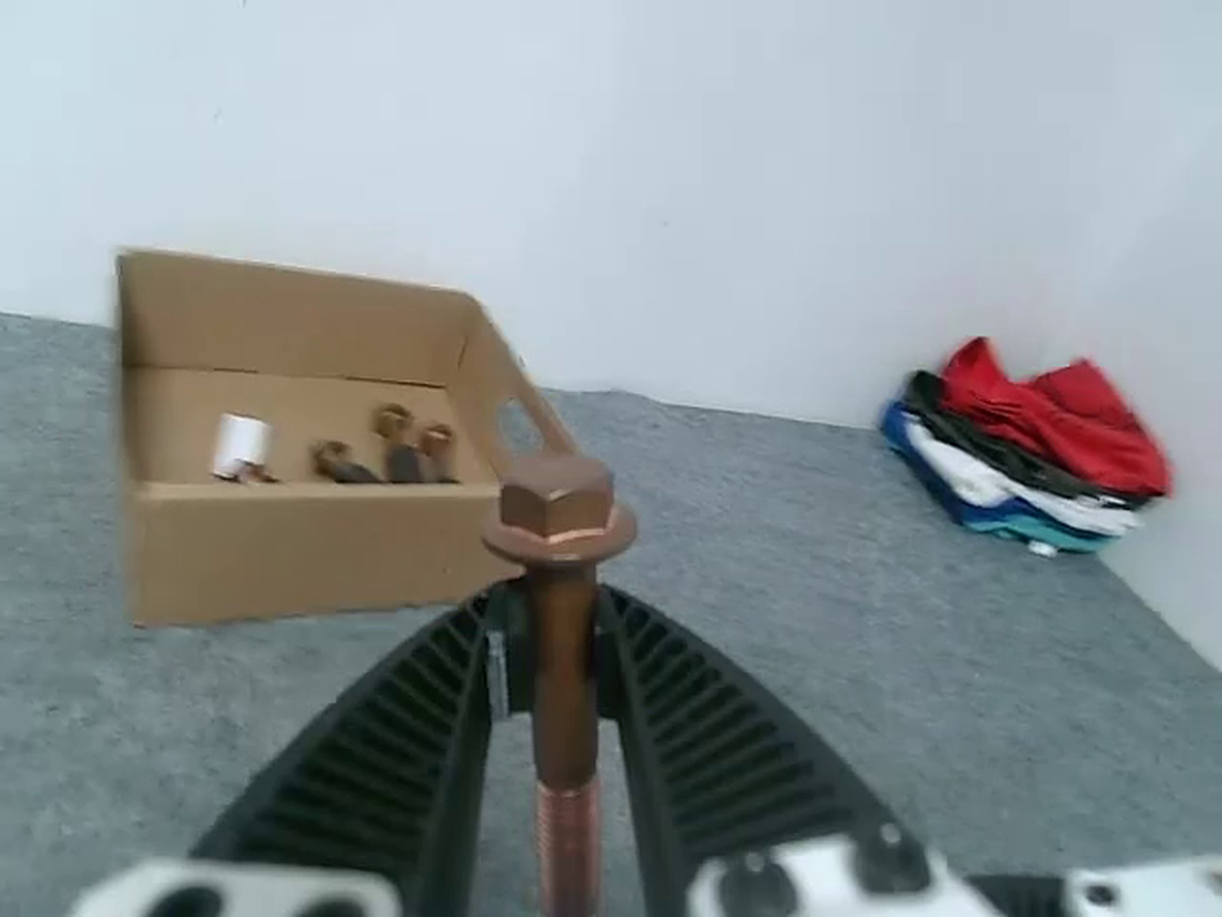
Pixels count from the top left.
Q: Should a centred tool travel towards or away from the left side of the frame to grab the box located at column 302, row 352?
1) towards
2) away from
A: 1
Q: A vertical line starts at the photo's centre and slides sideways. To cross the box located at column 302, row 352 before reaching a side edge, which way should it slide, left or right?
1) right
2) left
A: 2
